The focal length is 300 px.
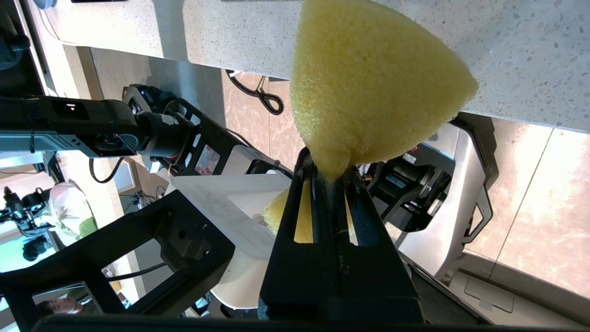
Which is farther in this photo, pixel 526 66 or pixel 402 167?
pixel 402 167

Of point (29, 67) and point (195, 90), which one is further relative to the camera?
point (195, 90)

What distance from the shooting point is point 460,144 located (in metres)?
0.931

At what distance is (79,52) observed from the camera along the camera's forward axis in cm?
100.5

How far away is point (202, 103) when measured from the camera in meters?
2.120

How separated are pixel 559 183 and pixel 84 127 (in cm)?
137.2

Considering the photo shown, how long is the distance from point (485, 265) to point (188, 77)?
83.32 inches

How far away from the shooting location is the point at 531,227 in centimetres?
112.2

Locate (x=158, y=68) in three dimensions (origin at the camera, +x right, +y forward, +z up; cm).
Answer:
(-112.8, 236.6, 82.3)

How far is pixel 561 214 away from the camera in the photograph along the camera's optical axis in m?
1.055

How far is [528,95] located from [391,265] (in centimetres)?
26.9

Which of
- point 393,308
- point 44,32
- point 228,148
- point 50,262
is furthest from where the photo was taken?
point 44,32

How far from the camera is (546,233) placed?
1.097 metres

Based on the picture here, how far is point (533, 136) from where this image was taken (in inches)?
40.95

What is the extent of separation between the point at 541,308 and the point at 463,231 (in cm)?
49.1

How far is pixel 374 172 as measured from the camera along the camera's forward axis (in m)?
1.146

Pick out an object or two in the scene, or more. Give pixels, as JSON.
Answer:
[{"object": "yellow sponge", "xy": [369, 83]}]

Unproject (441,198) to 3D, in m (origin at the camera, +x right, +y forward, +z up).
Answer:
(0.524, 1.100, -0.105)
